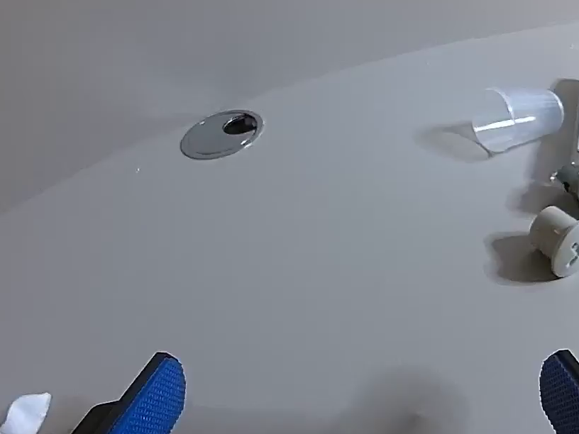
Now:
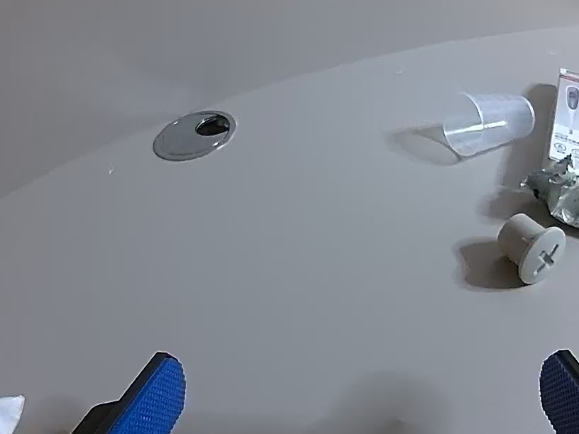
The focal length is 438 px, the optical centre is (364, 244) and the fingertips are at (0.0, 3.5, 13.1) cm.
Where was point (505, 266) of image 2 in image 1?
[537, 259]
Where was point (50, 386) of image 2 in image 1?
[71, 383]
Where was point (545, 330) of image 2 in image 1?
[571, 324]
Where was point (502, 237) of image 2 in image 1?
[534, 230]
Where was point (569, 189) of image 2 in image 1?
out of view
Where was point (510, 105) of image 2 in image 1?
[539, 100]
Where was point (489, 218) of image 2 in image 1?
[521, 212]
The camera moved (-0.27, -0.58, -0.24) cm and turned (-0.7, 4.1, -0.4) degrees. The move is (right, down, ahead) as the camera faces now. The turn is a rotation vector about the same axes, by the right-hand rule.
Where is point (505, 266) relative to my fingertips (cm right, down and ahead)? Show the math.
Match in image 1: (537, 259)
Lens distortion: small
Corrected for the turn = (537, 259) rotated by (0.7, -4.1, 0.4) degrees = (502, 254)
Shift in y = 254 - 266 = -12 px
Pixels from centre = 254 - 244 = 10 px
Depth = (focal length * move down - pixels from centre * move ahead) / shift = (438 * (-0.58) - 10 * (-0.24)) / (-12) = (-254.04 - (-2.4)) / (-12) = -251.64 / (-12) = 21.0 cm
Right of the camera: about 7.1 cm
Down from the camera: about 1.1 cm
Offset = (right, down, depth) - fingertips = (7.1, 1.1, 21.0) - (0.0, 3.5, 13.1) = (7.1, -2.4, 7.9) cm
Between the fingers? no
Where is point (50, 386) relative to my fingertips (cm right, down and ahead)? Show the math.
Match in image 1: (71, 383)
Lens distortion: too large to triangulate
Estimated depth: about 16.5 cm
Right of the camera: about -15.4 cm
Down from the camera: about 6.9 cm
Offset = (right, down, depth) - fingertips = (-15.4, 6.9, 16.5) - (0.0, 3.5, 13.1) = (-15.4, 3.4, 3.4) cm
Between the fingers? no
